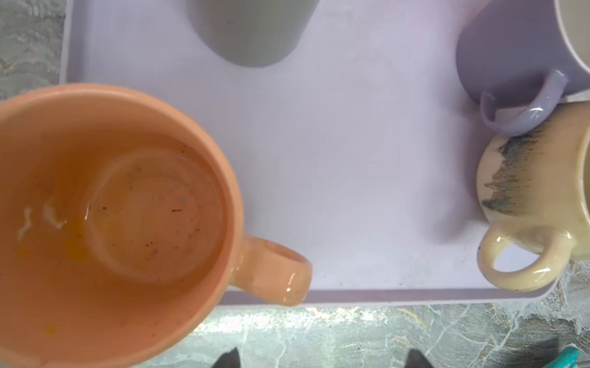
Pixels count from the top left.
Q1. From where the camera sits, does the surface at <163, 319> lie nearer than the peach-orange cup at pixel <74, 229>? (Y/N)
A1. Y

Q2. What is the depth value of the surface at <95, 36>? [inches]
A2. Looks like 8 inches.

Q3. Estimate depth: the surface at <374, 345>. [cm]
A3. Approximately 22 centimeters.

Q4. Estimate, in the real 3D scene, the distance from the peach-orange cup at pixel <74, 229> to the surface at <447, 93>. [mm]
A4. That's roughly 270 millimeters.

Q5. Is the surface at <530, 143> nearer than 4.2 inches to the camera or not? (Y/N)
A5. N

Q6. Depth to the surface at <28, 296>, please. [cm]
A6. The camera is 12 centimeters from the surface at <28, 296>.

